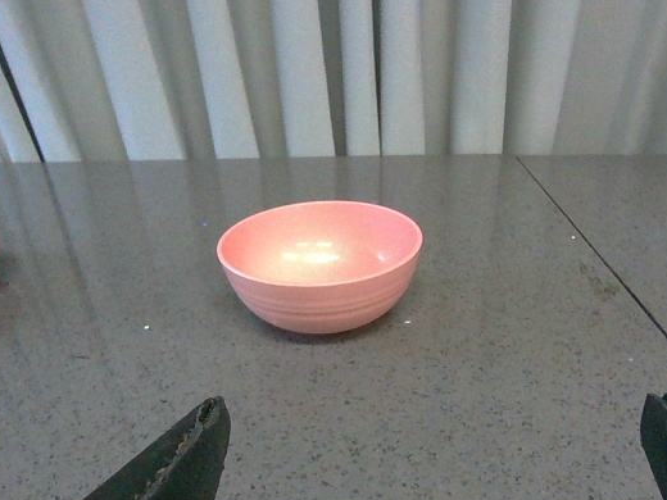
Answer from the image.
Need the left-right offset of the bowl at (314,267) wrt the fingertips. (Unit: cm)
=> Left by 5.9 centimeters.
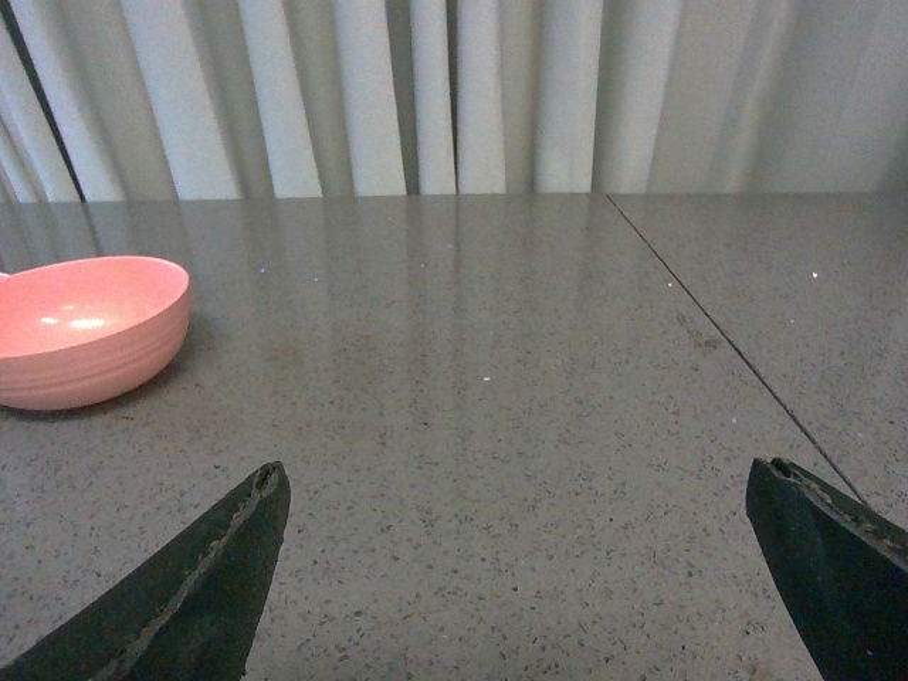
Need the left-right offset of the bowl at (71,353) wrt the fingertips. (Unit: cm)
=> Left by 19.8 centimeters.
